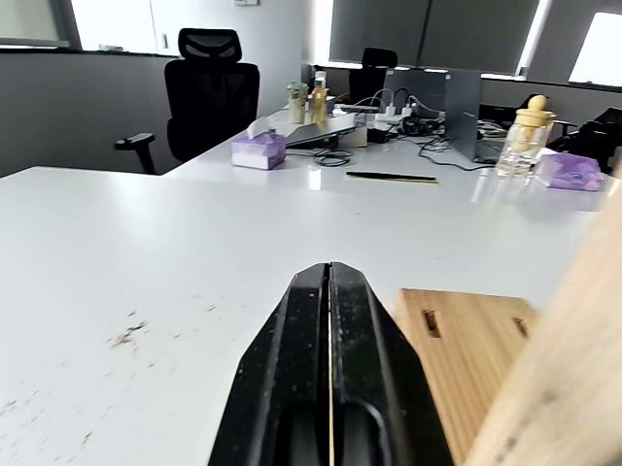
Compared to point (207, 276), how much farther from the lens is point (426, 133)? Tell me briefly.

by 841mm

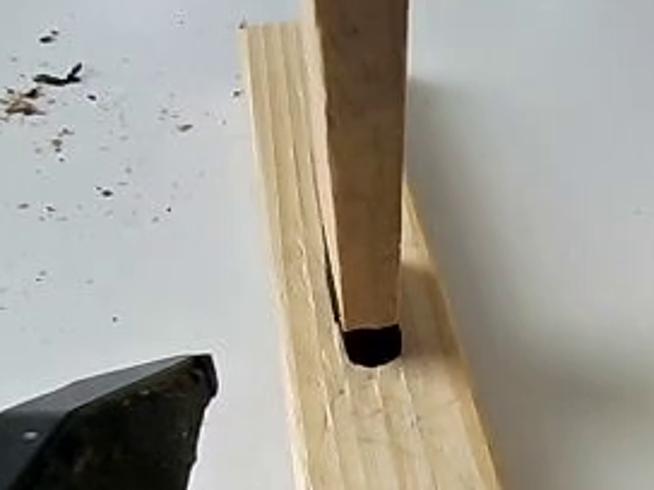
Compared to point (402, 308), how much farther from the lens is point (133, 37)? Tell me briefly.

by 96mm

